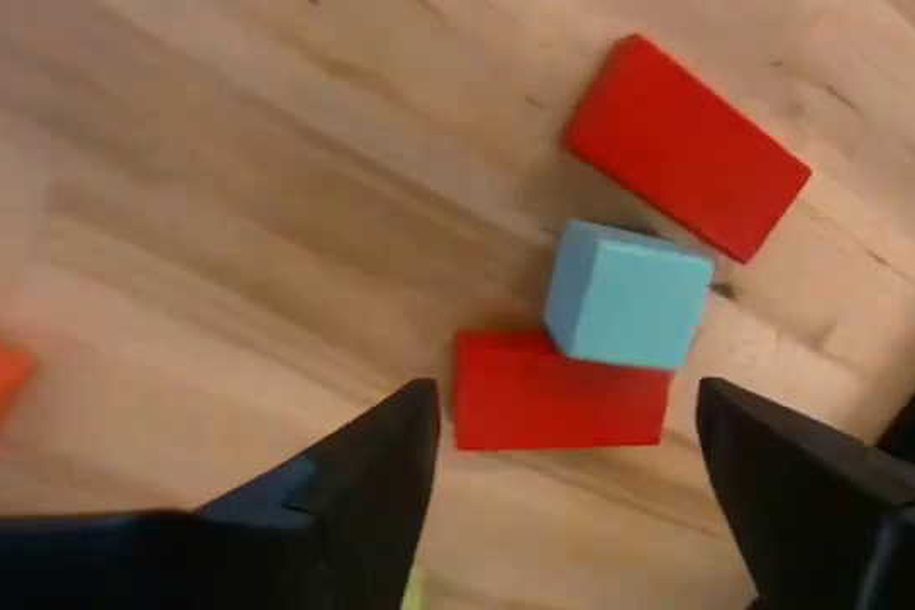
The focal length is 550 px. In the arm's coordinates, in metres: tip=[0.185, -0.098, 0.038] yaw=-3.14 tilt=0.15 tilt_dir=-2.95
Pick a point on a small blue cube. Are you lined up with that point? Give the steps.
Small blue cube: at (631, 282)
Where the gripper would land: (538, 319)
Offset right in the picture ≈ 0.019 m
Offset up in the picture ≈ 0.015 m
Picture right, in the arm's axes = (cos(yaw), sin(yaw)) = (cos(-3.14), sin(-3.14)) = (-1.000, -0.002)
Picture up, in the arm's axes = (-sin(yaw), cos(yaw)) = (0.002, -1.000)
Move = offset right × picture right + offset up × picture up = 0.019 × (-1.000, -0.002) + 0.015 × (0.002, -1.000) = (-0.019, -0.015) m
New position = tip + move = (0.185, -0.098) + (-0.019, -0.015) = (0.166, -0.113) m
Length of the move = √((-0.019)² + (-0.015)²) = 0.024 m
Lined up (within 0.02 m)? 0.024 ≥ 0.02, so no
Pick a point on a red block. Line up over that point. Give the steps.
Red block: at (656, 129)
Where the gripper would land: (538, 319)
Offset right in the picture ≈ 0.028 m
Offset up in the picture ≈ 0.050 m
Picture right, in the arm's axes = (cos(yaw), sin(yaw)) = (cos(-3.14), sin(-3.14)) = (-1.000, -0.002)
Picture up, in the arm's axes = (-sin(yaw), cos(yaw)) = (0.002, -1.000)
Move = offset right × picture right + offset up × picture up = 0.028 × (-1.000, -0.002) + 0.050 × (0.002, -1.000) = (-0.028, -0.050) m
New position = tip + move = (0.185, -0.098) + (-0.028, -0.050) = (0.157, -0.148) m
Length of the move = √((-0.028)² + (-0.050)²) = 0.057 m
Lined up before moving (within 0.02 m)? 0.057 ≥ 0.02, so no
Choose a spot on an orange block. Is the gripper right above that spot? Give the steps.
Orange block: at (0, 366)
Where the gripper would land: (538, 319)
Offset right in the picture ≈ -0.135 m
Offset up in the picture ≈ -0.006 m
Picture right, in the arm's axes = (cos(yaw), sin(yaw)) = (cos(-3.14), sin(-3.14)) = (-1.000, -0.002)
Picture up, in the arm's axes = (-sin(yaw), cos(yaw)) = (0.002, -1.000)
Move = offset right × picture right + offset up × picture up = -0.135 × (-1.000, -0.002) + (-0.006) × (0.002, -1.000) = (0.135, 0.006) m
New position = tip + move = (0.185, -0.098) + (0.135, 0.006) = (0.320, -0.092) m
Length of the move = √(0.135² + 0.006²) = 0.135 m
Lined up (within 0.02 m)? 0.135 ≥ 0.02, so no
